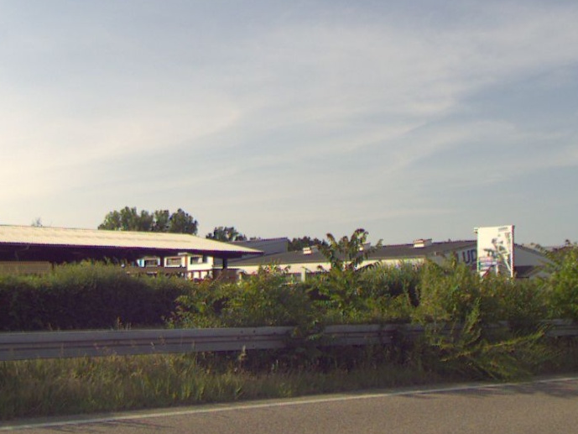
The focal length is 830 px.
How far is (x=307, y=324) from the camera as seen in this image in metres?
12.3

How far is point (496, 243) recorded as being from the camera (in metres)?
68.1

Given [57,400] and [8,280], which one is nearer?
[57,400]

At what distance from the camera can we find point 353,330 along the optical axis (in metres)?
13.0

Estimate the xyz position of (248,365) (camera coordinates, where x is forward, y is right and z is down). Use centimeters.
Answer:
(1155, -59, 201)

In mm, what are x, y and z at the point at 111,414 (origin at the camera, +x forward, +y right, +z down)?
(8132, -1797, 1916)

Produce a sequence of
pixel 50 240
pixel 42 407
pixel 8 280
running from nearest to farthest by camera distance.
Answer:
pixel 42 407, pixel 8 280, pixel 50 240

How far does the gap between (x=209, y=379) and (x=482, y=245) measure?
60963 millimetres

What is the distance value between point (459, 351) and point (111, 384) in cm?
595

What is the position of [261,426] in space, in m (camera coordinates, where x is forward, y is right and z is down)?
(7.83, -0.28, 1.92)

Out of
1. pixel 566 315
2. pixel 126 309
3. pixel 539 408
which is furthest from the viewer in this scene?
pixel 126 309

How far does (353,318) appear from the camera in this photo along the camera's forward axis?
1297 centimetres

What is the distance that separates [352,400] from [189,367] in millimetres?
2280

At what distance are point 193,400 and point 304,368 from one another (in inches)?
106

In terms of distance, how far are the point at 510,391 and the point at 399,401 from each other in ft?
6.49

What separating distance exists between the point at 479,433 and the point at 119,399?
3787 millimetres

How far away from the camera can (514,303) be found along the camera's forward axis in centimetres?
1561

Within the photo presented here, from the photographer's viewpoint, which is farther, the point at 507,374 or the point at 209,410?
the point at 507,374

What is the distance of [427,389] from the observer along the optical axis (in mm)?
10746

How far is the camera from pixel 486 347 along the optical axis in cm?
1375

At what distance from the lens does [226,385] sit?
33.3ft

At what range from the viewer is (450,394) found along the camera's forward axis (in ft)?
34.1

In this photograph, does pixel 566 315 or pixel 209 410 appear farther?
pixel 566 315
